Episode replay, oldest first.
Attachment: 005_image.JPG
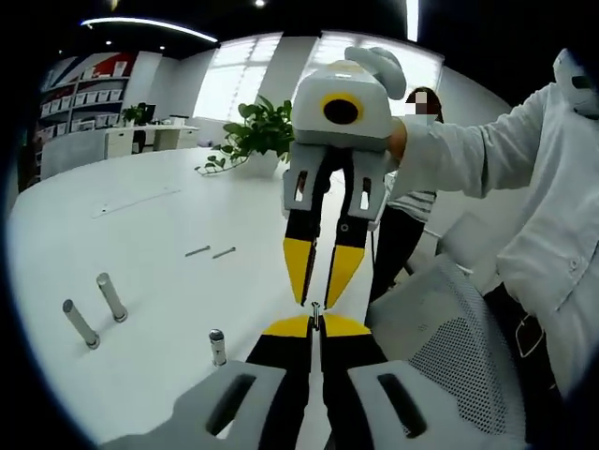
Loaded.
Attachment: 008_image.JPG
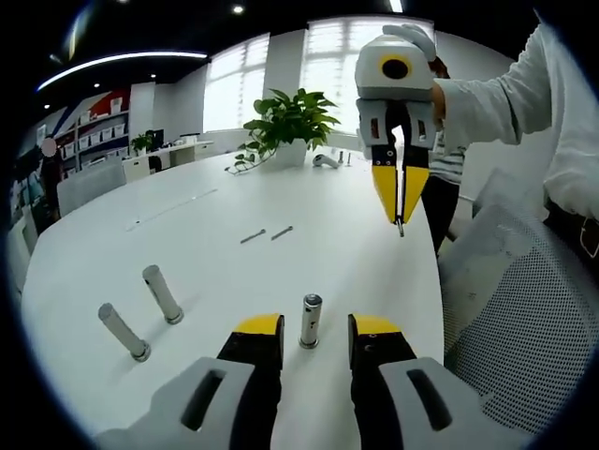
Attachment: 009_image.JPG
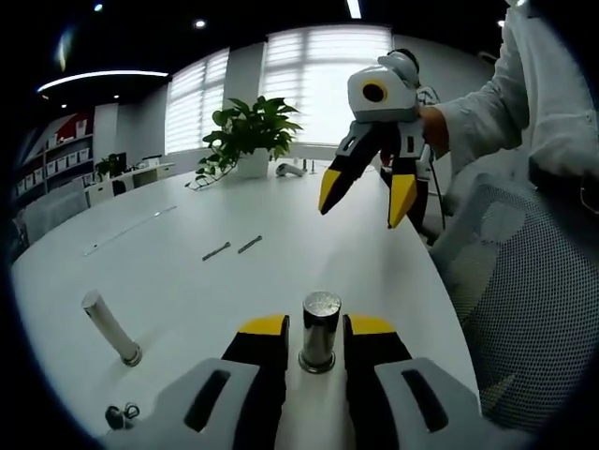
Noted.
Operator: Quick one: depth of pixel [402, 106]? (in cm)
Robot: 16.3 centimetres
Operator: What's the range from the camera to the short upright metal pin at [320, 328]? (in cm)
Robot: 9.4 centimetres
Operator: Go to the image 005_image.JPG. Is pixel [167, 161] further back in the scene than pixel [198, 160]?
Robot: no
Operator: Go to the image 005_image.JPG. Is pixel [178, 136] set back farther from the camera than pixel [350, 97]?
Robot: yes
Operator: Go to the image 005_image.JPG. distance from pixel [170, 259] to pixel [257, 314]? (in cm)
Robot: 17.5 centimetres
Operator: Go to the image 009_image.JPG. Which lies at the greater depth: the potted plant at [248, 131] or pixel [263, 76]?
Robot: pixel [263, 76]
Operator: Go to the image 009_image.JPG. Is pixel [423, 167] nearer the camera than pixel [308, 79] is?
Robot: yes
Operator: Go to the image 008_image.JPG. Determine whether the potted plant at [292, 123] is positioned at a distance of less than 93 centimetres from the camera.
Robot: yes
